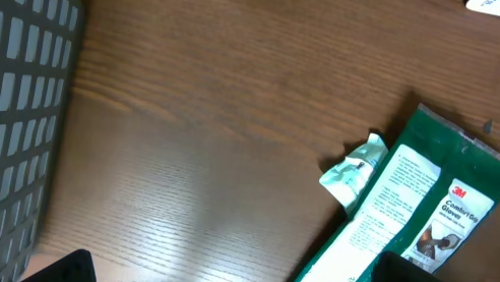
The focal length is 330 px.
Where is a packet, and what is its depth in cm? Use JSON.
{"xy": [345, 180], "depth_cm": 36.0}
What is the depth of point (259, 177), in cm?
38.2
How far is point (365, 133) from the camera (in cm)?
37.6
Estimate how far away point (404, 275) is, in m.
0.080
